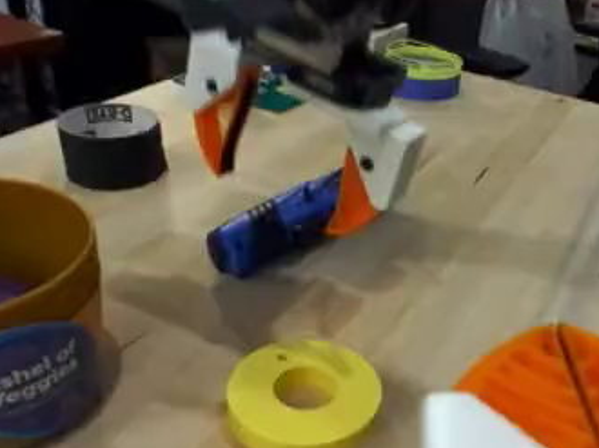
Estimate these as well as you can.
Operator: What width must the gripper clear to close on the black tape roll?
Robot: 8.2 cm
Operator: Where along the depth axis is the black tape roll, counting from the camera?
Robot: 58.3 cm
